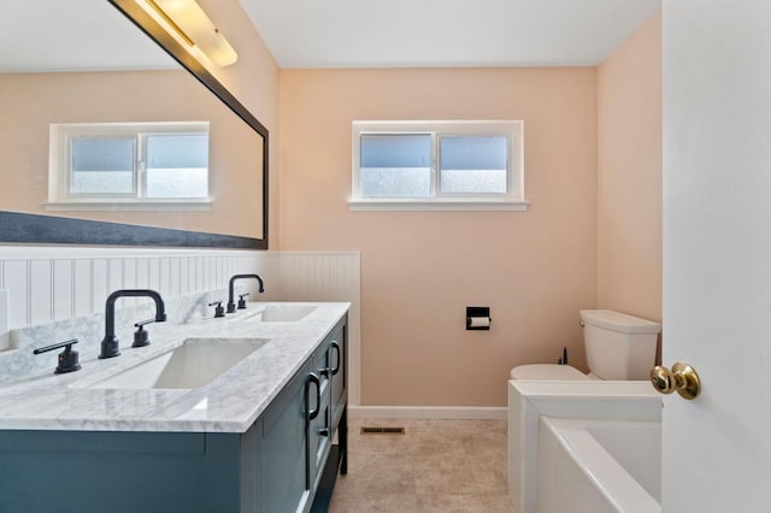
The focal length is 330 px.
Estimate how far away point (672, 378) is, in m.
0.589
